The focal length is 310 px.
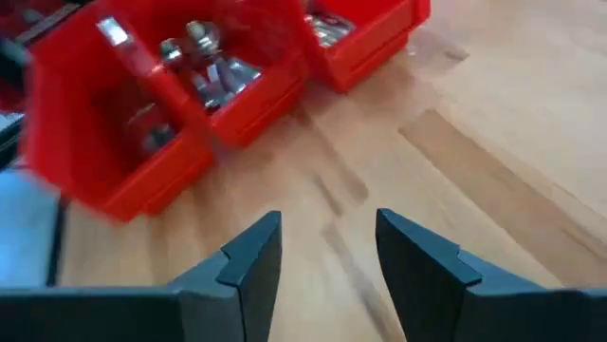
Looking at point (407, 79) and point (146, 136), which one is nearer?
point (407, 79)

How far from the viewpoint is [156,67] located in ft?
0.695

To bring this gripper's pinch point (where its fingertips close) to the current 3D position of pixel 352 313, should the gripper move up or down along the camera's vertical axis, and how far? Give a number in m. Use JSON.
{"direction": "down", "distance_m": 0.061}

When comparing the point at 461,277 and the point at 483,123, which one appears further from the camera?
the point at 483,123

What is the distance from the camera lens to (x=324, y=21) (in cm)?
32.5

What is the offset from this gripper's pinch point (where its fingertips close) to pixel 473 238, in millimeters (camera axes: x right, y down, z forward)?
(85, 18, 61)

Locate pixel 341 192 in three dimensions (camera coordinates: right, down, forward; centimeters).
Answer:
(2.8, 1.4, 21.9)

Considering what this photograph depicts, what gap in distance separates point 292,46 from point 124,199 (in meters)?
0.183

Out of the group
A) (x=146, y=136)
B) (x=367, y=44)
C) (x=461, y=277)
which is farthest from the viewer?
(x=146, y=136)

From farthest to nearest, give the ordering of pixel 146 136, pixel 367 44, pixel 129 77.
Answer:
pixel 129 77 → pixel 146 136 → pixel 367 44

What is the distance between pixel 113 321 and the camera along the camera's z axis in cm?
3.4

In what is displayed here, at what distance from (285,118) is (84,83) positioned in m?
0.292

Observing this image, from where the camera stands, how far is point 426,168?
0.670 feet

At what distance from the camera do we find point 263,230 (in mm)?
85

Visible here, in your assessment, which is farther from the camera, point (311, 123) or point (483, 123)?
point (311, 123)

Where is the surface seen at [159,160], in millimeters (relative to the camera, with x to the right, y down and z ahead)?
(-112, -10, 241)

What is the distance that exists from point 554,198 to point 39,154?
32.9 cm

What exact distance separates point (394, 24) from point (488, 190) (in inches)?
5.79

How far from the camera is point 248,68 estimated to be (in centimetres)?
34.4

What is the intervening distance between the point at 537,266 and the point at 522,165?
60 mm

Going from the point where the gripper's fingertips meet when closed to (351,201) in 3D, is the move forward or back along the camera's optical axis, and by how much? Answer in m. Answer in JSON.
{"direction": "forward", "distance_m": 0.103}

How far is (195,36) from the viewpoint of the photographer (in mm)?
380

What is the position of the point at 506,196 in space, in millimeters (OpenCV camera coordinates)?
(117, 14, 176)

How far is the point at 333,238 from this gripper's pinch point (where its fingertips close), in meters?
0.097

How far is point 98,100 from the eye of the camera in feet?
1.314

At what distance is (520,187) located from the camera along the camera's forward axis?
0.175 meters

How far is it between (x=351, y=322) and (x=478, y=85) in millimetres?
187
